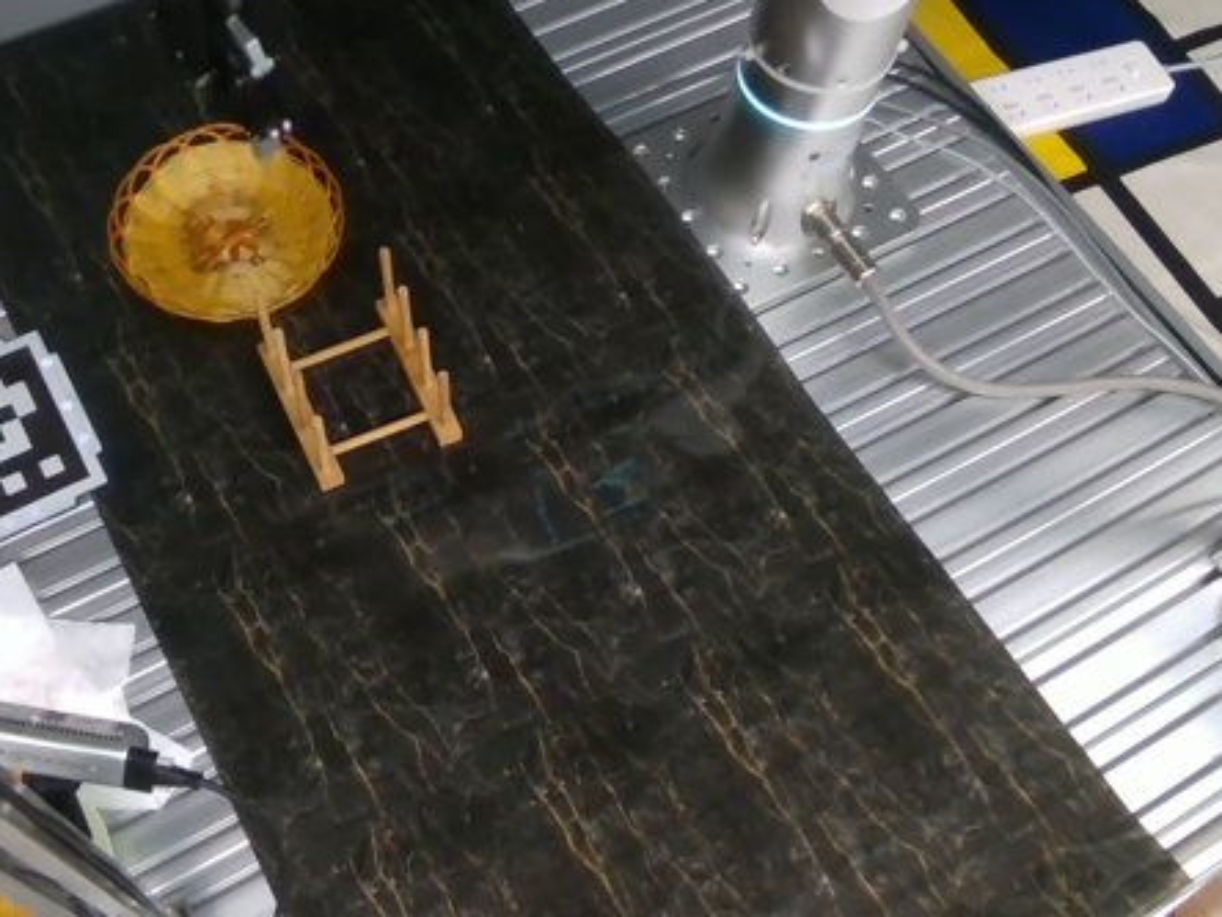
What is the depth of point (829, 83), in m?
1.029
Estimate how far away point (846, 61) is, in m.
1.008
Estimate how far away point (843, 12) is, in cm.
96.3
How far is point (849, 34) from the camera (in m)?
0.982
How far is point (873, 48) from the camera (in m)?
1.000
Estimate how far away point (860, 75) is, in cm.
102.5
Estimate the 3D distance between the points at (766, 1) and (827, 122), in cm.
11.7
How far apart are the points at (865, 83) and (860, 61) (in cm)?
3.3
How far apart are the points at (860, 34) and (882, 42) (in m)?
0.027
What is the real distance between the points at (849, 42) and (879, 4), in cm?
4.1
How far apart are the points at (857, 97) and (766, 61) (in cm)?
8.2
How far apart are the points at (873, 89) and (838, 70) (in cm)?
5.7
